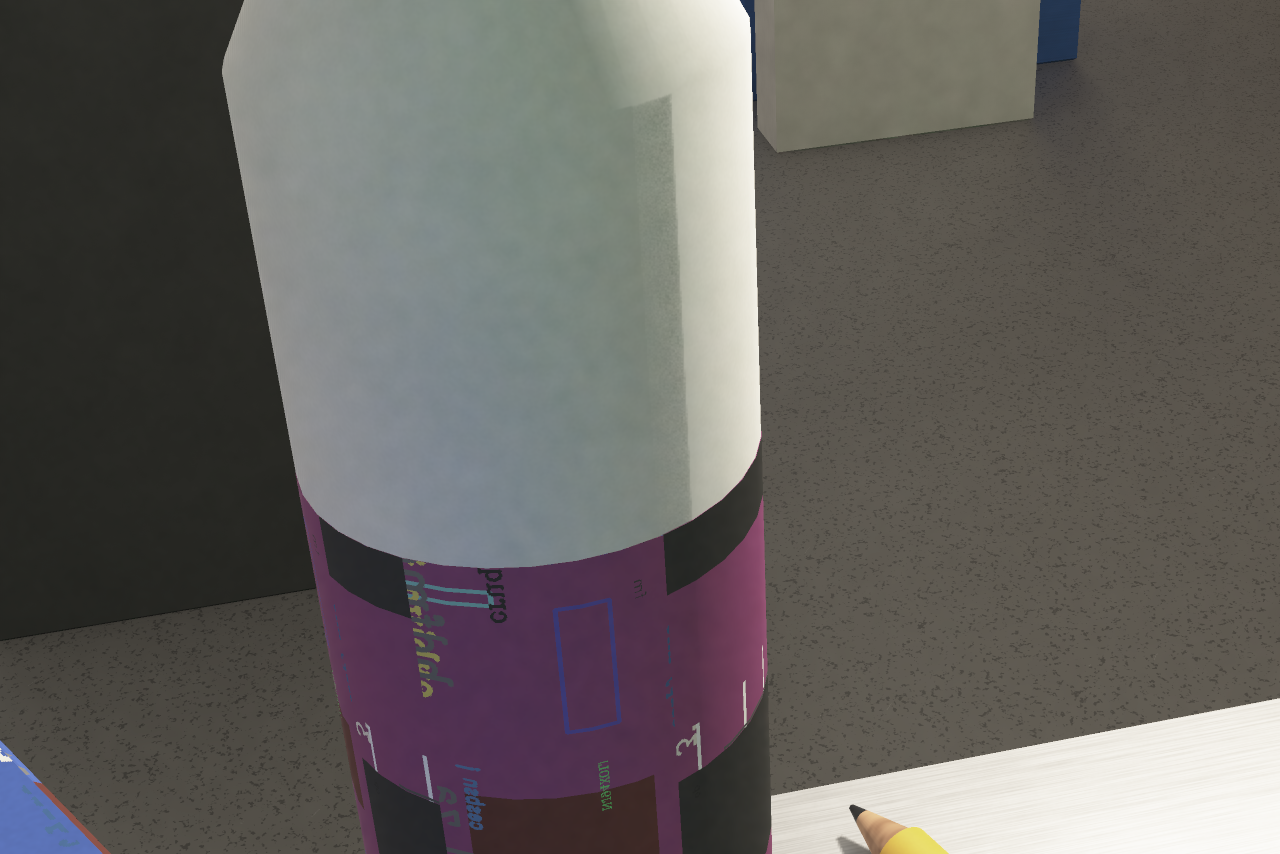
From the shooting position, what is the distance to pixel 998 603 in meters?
1.597

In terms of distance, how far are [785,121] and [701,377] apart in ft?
7.512

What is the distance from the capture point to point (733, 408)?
0.305 meters

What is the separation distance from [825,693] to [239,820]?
1.630ft

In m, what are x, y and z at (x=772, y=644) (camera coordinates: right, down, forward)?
(0.118, 0.194, 1.564)

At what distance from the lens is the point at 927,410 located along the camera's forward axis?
1901 millimetres

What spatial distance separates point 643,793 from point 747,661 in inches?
1.26

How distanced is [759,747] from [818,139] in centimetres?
227.0

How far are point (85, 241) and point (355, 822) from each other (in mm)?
529

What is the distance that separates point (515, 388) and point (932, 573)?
1403mm

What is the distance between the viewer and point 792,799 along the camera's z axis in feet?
1.529

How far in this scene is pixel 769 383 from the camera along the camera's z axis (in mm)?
1973

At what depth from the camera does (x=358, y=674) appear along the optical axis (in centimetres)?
32.5

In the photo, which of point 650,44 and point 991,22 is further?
point 991,22

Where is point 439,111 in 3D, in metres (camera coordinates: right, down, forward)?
(-0.029, -0.046, 0.256)

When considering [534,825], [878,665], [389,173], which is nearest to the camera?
[389,173]

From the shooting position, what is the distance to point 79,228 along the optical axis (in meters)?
1.453

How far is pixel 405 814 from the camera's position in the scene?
13.22 inches

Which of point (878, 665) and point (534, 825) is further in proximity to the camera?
point (878, 665)

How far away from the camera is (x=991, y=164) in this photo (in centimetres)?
248.0

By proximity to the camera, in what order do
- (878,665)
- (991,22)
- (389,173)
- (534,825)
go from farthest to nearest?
(991,22) > (878,665) > (534,825) > (389,173)

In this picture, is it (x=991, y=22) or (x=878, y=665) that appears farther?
(x=991, y=22)

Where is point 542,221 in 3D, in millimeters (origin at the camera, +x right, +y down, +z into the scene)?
(-15, -31, 264)
